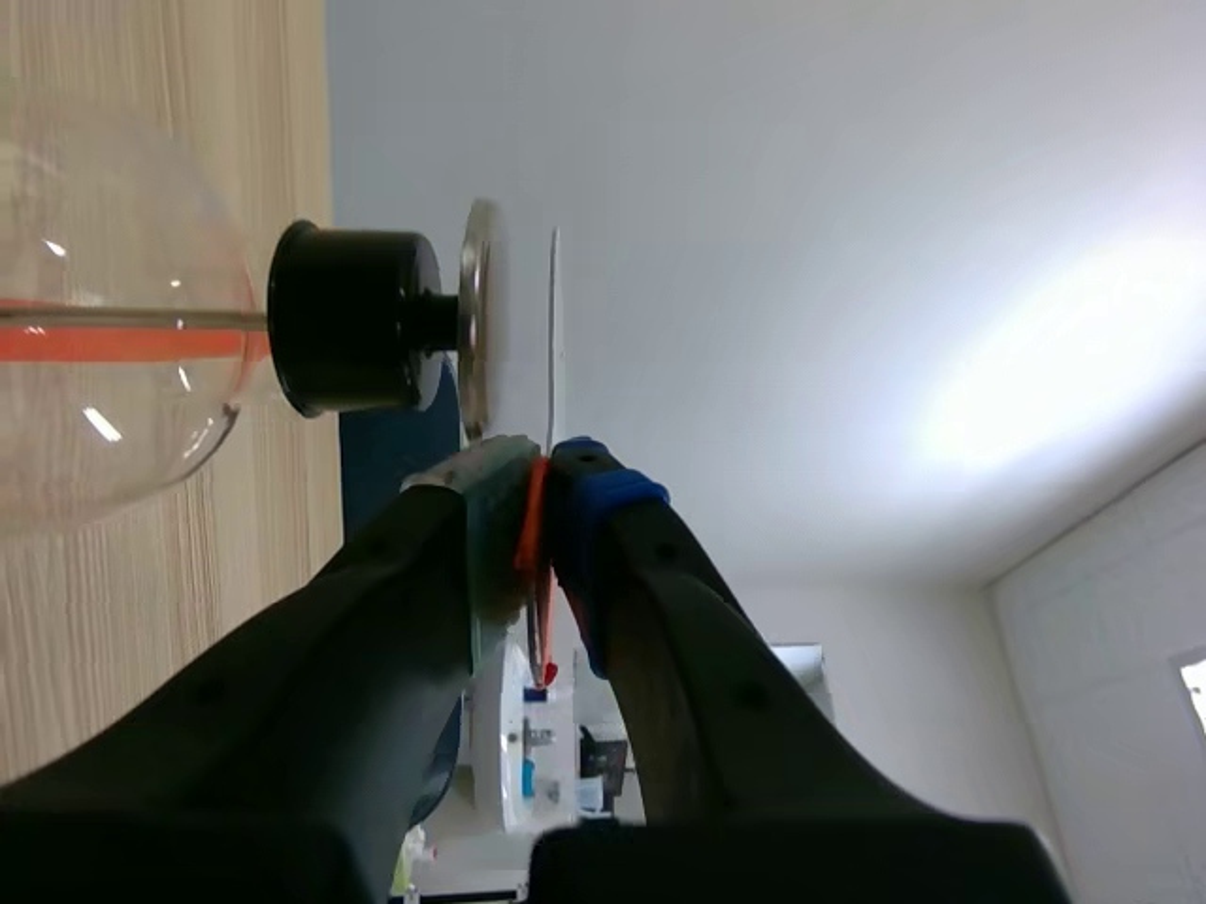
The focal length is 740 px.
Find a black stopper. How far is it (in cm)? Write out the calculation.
Position in the image: (358, 315)
Opposite edges: (268, 318), (456, 318)
Apparent size = 456 - 268 = 188 px
Real size ~ 3.4 cm
Distance from the camera = focal length * real size / apparent size = 740 * 3.4 / 188 = 13.4 cm
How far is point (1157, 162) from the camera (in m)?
1.16
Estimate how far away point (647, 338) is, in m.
1.55
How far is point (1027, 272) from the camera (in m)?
1.38
